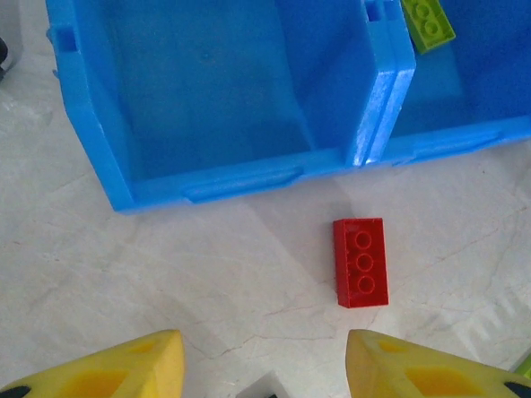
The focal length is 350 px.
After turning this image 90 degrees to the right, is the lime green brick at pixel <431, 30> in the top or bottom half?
Bottom
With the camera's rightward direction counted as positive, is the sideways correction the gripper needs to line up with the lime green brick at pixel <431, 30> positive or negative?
Positive
